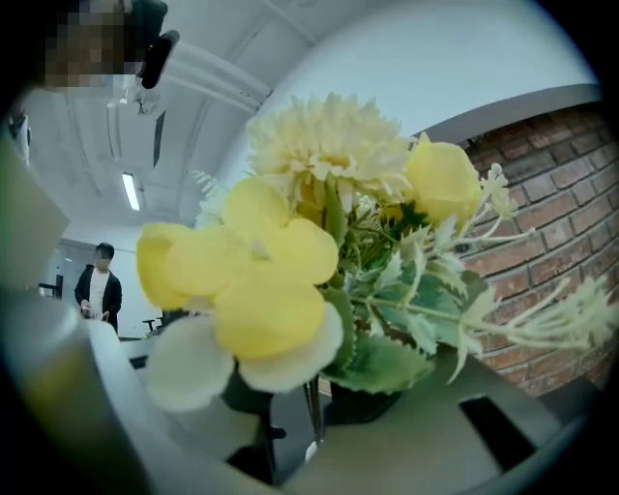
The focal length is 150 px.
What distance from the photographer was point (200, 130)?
130.1cm

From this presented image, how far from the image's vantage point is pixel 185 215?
2.969 meters

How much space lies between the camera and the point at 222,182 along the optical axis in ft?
4.438

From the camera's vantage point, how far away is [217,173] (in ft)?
6.003

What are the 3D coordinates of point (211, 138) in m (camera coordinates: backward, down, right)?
(-1.446, -1.370, -1.274)

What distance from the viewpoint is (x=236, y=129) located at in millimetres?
1419

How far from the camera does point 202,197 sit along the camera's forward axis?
98.27 inches

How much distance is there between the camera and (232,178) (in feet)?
3.546

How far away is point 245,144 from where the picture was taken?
1.056 m

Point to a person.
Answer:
[101,290]

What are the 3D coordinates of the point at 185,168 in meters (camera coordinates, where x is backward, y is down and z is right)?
(-1.752, -1.193, -1.969)
